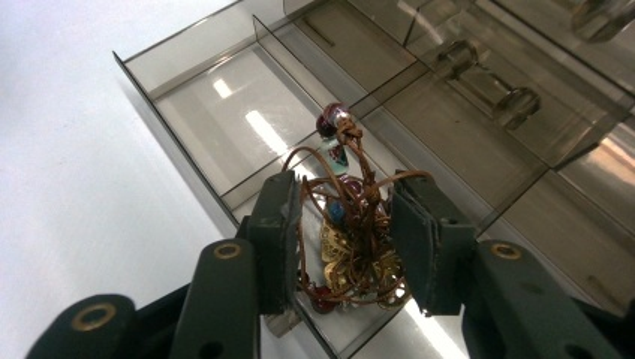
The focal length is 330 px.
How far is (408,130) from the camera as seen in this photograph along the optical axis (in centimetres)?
16.1

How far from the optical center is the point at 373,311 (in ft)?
0.42

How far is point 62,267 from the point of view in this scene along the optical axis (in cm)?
13.1

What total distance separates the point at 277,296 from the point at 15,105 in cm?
18.0

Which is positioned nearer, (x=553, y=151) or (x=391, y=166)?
(x=553, y=151)

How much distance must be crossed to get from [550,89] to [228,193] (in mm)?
123

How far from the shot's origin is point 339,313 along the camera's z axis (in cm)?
12.7

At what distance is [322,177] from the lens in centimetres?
14.9

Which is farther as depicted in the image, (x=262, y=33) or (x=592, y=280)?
(x=262, y=33)

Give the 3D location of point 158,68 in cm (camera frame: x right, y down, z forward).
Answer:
(-8.4, -5.9, 17.2)

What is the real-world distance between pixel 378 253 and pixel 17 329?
0.453 ft

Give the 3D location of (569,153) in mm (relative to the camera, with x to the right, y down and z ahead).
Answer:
(81, -8, 103)

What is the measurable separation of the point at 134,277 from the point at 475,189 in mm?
152

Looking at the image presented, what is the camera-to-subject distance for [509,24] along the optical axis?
9.4 cm

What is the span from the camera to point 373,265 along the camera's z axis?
11.7 cm

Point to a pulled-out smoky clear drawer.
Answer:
[172, 129]

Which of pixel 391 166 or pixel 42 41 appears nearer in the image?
pixel 391 166

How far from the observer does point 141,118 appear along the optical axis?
0.16 meters
